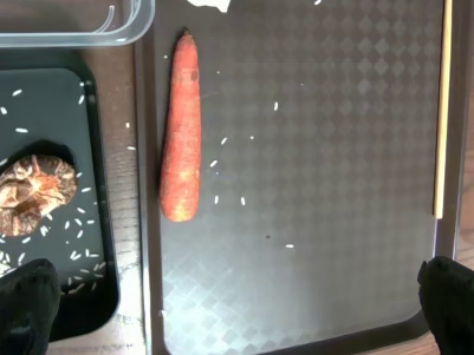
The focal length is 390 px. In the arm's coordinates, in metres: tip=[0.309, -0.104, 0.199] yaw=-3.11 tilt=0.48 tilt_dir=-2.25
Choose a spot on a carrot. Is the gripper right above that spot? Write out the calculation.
Carrot: pixel (179, 189)
Going straight down, the gripper lands at: (153, 162)
Offset right in the image ≈ 0.015 m
Offset up in the image ≈ -0.017 m
Image right, in the arm's axes = (cos(yaw), sin(yaw)) = (cos(-3.11), sin(-3.11)) = (-1.000, -0.032)
Image up, in the arm's axes = (-sin(yaw), cos(yaw)) = (0.032, -1.000)
Move = offset right × image right + offset up × image up = 0.015 × (-1.000, -0.032) + (-0.017) × (0.032, -1.000) = (-0.016, 0.017) m
New position = tip + move = (0.309, -0.104) + (-0.016, 0.017) = (0.293, -0.087) m
Length of the move = √((-0.016)² + 0.017²) = 0.023 m
Lined up (within 0.02 m)? 0.023 ≥ 0.02, so no
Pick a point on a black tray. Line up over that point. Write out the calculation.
Black tray: pixel (283, 273)
Going straight down, the gripper lands at: (153, 162)
Offset right in the image ≈ 0.109 m
Offset up in the image ≈ -0.103 m
Image right, in the arm's axes = (cos(yaw), sin(yaw)) = (cos(-3.11), sin(-3.11)) = (-1.000, -0.032)
Image up, in the arm's axes = (-sin(yaw), cos(yaw)) = (0.032, -1.000)
Move = offset right × image right + offset up × image up = 0.109 × (-1.000, -0.032) + (-0.103) × (0.032, -1.000) = (-0.112, 0.100) m
New position = tip + move = (0.309, -0.104) + (-0.112, 0.100) = (0.197, -0.004) m
Length of the move = √((-0.112)² + 0.100²) = 0.150 m
Lined up already (within 0.02 m)? 0.150 ≥ 0.02, so no
